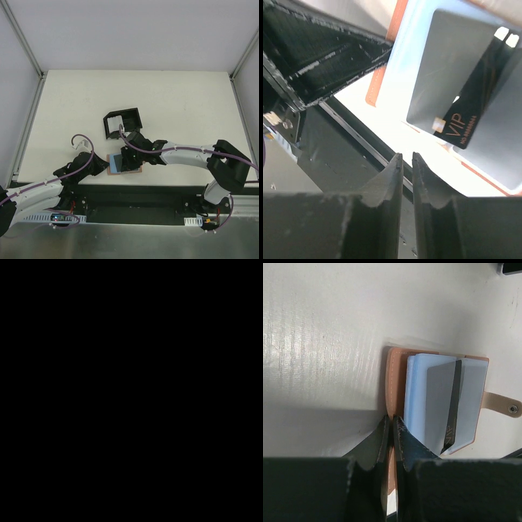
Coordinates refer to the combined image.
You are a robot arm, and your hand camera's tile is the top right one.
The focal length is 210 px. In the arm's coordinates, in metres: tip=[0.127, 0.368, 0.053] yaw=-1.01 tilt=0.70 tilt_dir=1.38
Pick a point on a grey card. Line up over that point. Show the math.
Grey card: pixel (452, 75)
Where the gripper would land: (427, 137)
Offset right in the image ≈ 0.016 m
Offset up in the image ≈ 0.052 m
Image right, in the arm's axes = (cos(yaw), sin(yaw)) = (cos(-1.01), sin(-1.01)) = (0.532, -0.847)
Image up, in the arm's axes = (-sin(yaw), cos(yaw)) = (0.847, 0.532)
Move = offset right · image right + offset up · image up = 0.016 · (0.532, -0.847) + 0.052 · (0.847, 0.532) = (0.053, 0.014) m
Target = tip + move = (0.127, 0.368) + (0.053, 0.014) = (0.180, 0.382) m
Length of the move = √(0.053² + 0.014²) = 0.055 m
Lined up before the move (within 0.02 m)? 0.055 ≥ 0.02, so no
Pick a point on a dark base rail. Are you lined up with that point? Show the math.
Dark base rail: pixel (360, 156)
Where the gripper would land: (427, 137)
Offset right in the image ≈ -0.092 m
Offset up in the image ≈ -0.052 m
Image right, in the arm's axes = (cos(yaw), sin(yaw)) = (cos(-1.01), sin(-1.01)) = (0.532, -0.847)
Image up, in the arm's axes = (-sin(yaw), cos(yaw)) = (0.847, 0.532)
Move = offset right · image right + offset up · image up = -0.092 · (0.532, -0.847) + (-0.052) · (0.847, 0.532) = (-0.093, 0.050) m
Target = tip + move = (0.127, 0.368) + (-0.093, 0.050) = (0.034, 0.418) m
Length of the move = √((-0.093)² + 0.050²) = 0.106 m
Lined up (within 0.02 m)? 0.106 ≥ 0.02, so no
